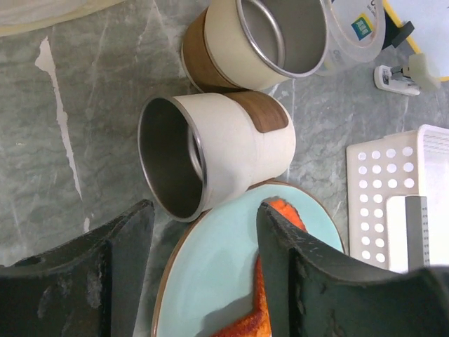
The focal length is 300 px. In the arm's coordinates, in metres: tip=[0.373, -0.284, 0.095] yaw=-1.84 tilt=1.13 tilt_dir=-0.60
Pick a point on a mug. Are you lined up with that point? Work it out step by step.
Mug: at (216, 138)
Where the gripper would land, going straight down: (146, 207)
Error right in the picture: about 0.008 m
Error up in the picture: about 0.035 m
Picture right, in the arm's axes = (cos(yaw), sin(yaw)) = (cos(-1.84), sin(-1.84)) = (-0.266, -0.964)
Picture up, in the arm's axes = (-sin(yaw), cos(yaw)) = (0.964, -0.266)
Move = error right * picture right + error up * picture up = 0.008 * (-0.266, -0.964) + 0.035 * (0.964, -0.266) = (0.032, -0.017) m
Target = tip + move = (0.373, -0.284) + (0.032, -0.017) = (0.405, -0.301) m
Length of the move = sqrt(0.032^2 + (-0.017)^2) = 0.036 m
Lined up (within 0.02 m)? 0.036 >= 0.02, so no
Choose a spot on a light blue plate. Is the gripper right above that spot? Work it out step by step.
Light blue plate: at (203, 300)
Where the gripper would land, going straight down: (146, 207)
Error right in the picture: about 0.045 m
Error up in the picture: about -0.068 m
Picture right, in the arm's axes = (cos(yaw), sin(yaw)) = (cos(-1.84), sin(-1.84)) = (-0.266, -0.964)
Picture up, in the arm's axes = (-sin(yaw), cos(yaw)) = (0.964, -0.266)
Move = error right * picture right + error up * picture up = 0.045 * (-0.266, -0.964) + (-0.068) * (0.964, -0.266) = (-0.078, -0.025) m
Target = tip + move = (0.373, -0.284) + (-0.078, -0.025) = (0.295, -0.309) m
Length of the move = sqrt((-0.078)^2 + (-0.025)^2) = 0.082 m
Lined up (within 0.02 m)? 0.082 >= 0.02, so no
